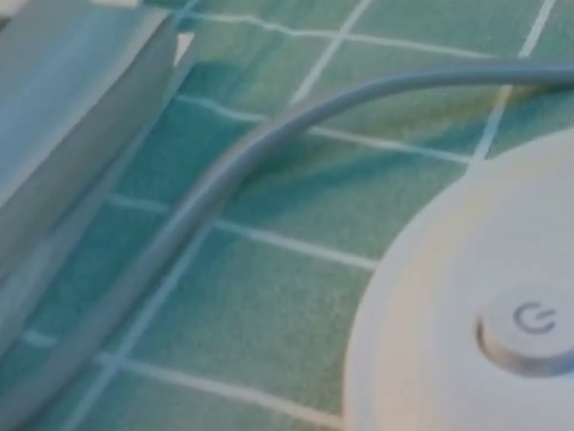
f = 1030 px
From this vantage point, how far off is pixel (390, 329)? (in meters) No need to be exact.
0.15
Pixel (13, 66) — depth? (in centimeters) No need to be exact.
20
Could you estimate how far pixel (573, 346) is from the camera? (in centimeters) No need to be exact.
14
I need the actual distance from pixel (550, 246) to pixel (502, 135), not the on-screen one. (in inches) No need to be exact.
3
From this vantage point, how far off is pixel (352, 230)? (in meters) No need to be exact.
0.21
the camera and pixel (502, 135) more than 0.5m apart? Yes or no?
No
